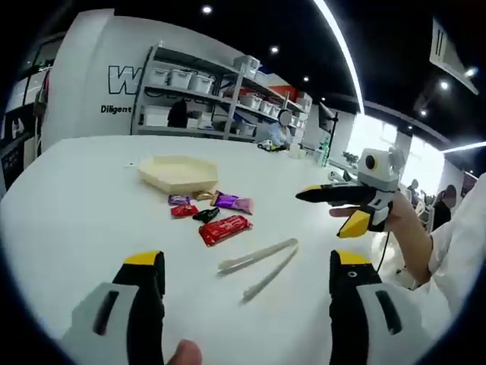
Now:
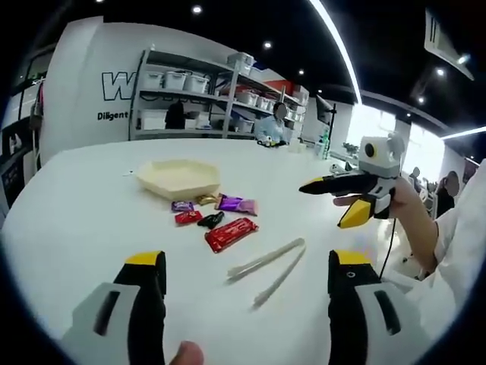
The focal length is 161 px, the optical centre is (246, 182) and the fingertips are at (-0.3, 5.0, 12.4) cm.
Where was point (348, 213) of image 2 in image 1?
[348, 223]
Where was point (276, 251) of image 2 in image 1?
[269, 248]
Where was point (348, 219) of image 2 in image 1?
[348, 229]
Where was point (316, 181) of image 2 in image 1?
[313, 189]
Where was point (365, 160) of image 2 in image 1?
[365, 172]
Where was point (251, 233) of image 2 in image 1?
[245, 230]
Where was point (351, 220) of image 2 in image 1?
[350, 231]
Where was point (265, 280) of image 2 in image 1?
[256, 275]
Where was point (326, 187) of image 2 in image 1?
[324, 196]
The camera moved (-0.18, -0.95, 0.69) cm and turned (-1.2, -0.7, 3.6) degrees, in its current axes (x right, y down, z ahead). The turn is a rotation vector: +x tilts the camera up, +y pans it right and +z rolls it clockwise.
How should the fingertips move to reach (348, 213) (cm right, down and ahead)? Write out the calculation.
Match in image 1: (348, 223)
Lens distortion: too large to triangulate
Depth ~ 15.9 cm
Right of the camera ~ 12.1 cm
Down from the camera ~ 3.6 cm
Offset = (right, down, depth) - fingertips = (12.1, 3.6, 15.9) - (-0.3, 5.0, 12.4) = (12.4, -1.4, 3.5) cm
Would the fingertips close on that exact spot? no
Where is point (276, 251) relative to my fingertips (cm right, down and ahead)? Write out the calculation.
Match in image 1: (269, 248)
Lens distortion: small
Corrected for the turn = (269, 248) rotated by (1.2, 0.7, -3.6) degrees = (275, 243)
Disparity in y = 243 - 251 = -8 px, too small to triangulate
Depth ~ 21.7 cm
Right of the camera ~ 4.4 cm
Down from the camera ~ 10.0 cm
Offset = (right, down, depth) - fingertips = (4.4, 10.0, 21.7) - (-0.3, 5.0, 12.4) = (4.7, 5.0, 9.3) cm
Would the fingertips close on that exact spot? no
